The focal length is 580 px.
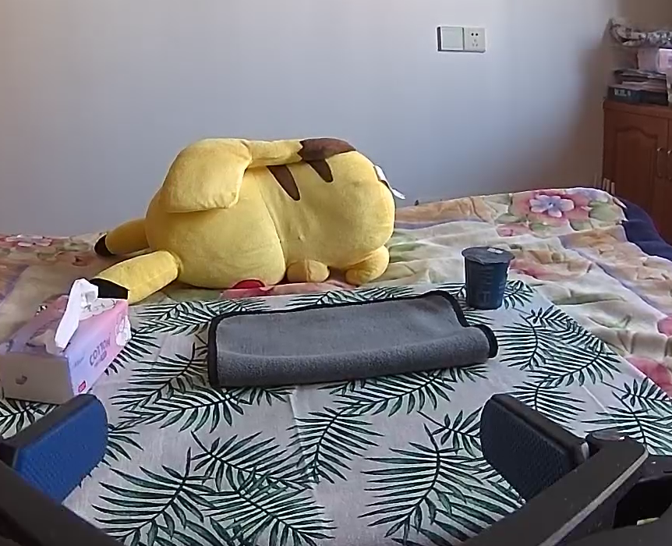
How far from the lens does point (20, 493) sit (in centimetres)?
7.2

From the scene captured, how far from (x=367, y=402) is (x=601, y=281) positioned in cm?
50.3

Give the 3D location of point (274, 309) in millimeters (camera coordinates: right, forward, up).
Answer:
(-73, 694, -43)

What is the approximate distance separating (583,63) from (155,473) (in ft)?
6.301

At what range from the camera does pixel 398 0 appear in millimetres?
1653

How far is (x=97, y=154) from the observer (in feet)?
5.484

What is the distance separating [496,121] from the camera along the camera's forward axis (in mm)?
1818

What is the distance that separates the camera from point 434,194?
1.873 metres

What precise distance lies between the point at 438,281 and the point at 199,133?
1128 millimetres

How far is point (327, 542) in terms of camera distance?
323 millimetres

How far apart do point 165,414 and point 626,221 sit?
968 millimetres

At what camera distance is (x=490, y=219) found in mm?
1110

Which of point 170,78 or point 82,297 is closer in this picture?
point 82,297

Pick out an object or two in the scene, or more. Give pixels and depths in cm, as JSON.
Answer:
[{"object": "palm-leaf cloth", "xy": [293, 466], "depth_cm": 40.9}, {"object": "tissue box", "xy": [69, 357], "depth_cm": 46.5}, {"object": "grey towel", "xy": [348, 345], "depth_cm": 57.4}, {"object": "yellow plush toy", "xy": [270, 212], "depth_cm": 81.5}, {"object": "dark blue cup", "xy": [486, 277], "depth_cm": 67.7}]

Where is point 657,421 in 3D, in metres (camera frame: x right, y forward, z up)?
(0.282, 0.440, -0.129)

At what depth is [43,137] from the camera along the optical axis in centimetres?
162.3

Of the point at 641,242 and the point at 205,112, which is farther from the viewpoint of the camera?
the point at 205,112

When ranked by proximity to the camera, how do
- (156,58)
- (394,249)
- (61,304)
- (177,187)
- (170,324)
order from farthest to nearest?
(156,58), (394,249), (177,187), (170,324), (61,304)
